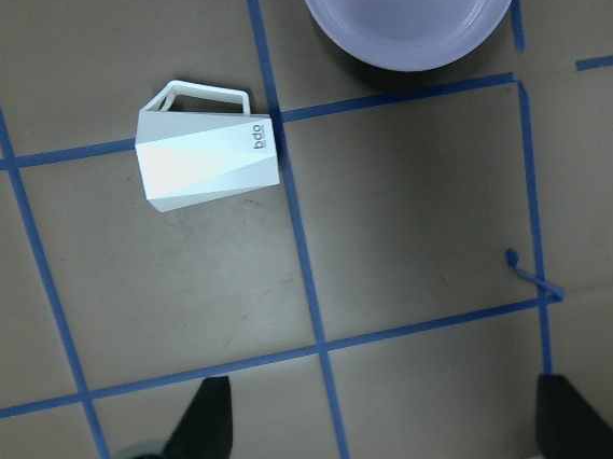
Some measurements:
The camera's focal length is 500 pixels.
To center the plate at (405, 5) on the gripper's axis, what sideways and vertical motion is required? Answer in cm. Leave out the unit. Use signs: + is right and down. +4.0, -20.4
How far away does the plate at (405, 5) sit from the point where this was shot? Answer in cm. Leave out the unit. 45.5
